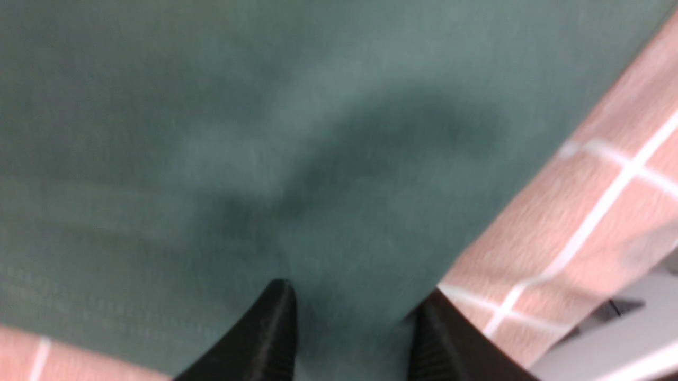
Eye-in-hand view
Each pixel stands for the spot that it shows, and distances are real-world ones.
> If I drew a straight line from the spot at pixel (286,47) to the spot at pixel (512,129), how long would it be? Use a full sentence.
The actual distance between the spot at pixel (286,47) and the spot at pixel (512,129) is close to 5.0cm.
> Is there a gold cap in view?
no
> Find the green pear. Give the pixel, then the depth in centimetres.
I don't see any green pear in this image.
